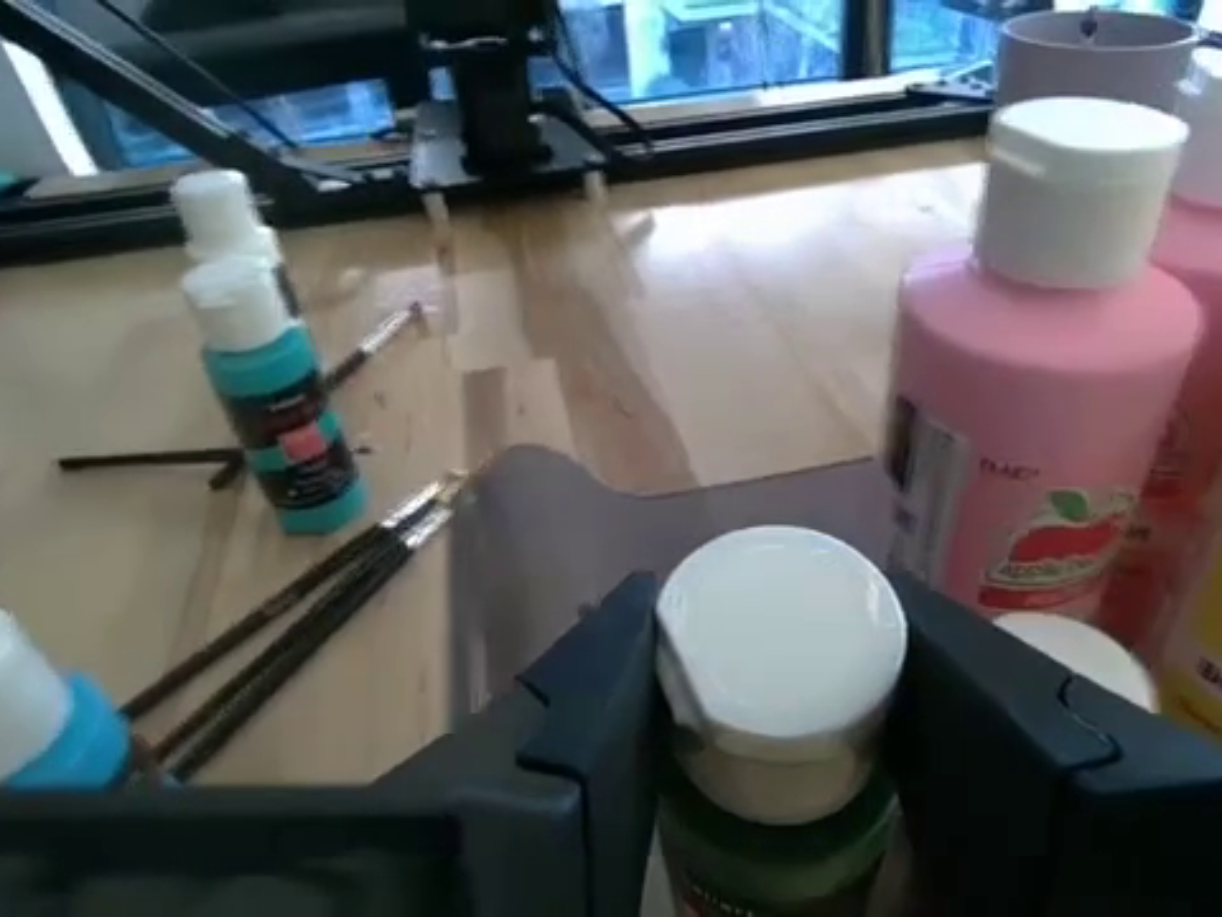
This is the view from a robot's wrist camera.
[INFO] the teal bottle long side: 10.3cm.
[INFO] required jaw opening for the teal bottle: 3.2cm.
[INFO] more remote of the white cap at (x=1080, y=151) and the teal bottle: The teal bottle.
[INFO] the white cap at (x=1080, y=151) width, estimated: 2.5cm.
